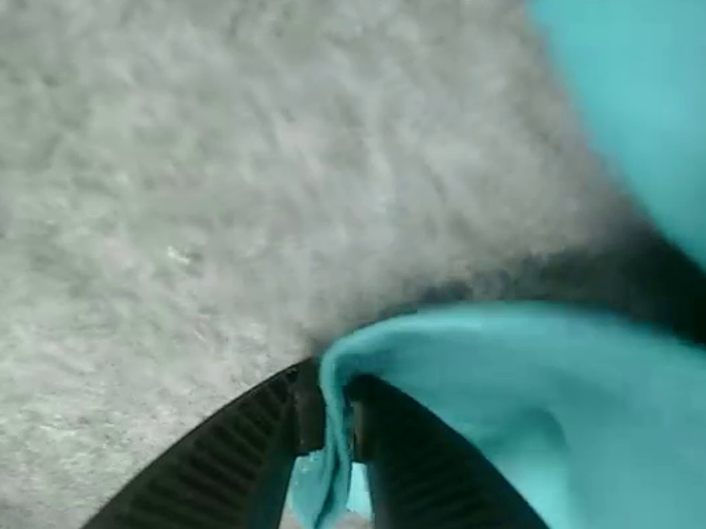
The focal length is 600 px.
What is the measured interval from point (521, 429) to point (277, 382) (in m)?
0.049

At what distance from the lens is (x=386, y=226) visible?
93 millimetres

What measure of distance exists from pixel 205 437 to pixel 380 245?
0.044 m

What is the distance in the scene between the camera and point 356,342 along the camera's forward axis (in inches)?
4.23

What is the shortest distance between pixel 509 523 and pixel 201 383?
0.221ft

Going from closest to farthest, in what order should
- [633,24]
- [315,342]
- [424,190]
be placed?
[633,24], [424,190], [315,342]

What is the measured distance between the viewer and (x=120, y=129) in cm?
9.1

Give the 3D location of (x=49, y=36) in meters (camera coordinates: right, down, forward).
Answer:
(-0.041, -0.031, 0.084)

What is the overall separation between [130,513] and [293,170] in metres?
0.054

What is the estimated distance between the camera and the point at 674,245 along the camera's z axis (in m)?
0.087

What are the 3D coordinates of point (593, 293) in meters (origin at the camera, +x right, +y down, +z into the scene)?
(0.038, 0.005, 0.094)

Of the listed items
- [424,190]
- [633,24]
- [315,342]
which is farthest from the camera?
[315,342]

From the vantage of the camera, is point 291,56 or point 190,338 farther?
point 190,338

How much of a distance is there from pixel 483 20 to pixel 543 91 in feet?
0.039

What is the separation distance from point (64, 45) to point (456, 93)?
5.4 cm

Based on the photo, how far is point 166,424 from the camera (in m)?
0.134

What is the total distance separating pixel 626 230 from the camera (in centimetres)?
8.7

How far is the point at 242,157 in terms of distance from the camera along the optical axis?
90 mm

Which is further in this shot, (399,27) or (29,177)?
(29,177)

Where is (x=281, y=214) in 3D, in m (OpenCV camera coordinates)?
(-0.011, -0.008, 0.095)

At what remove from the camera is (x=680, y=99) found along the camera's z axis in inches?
2.83

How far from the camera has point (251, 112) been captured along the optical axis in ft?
0.281
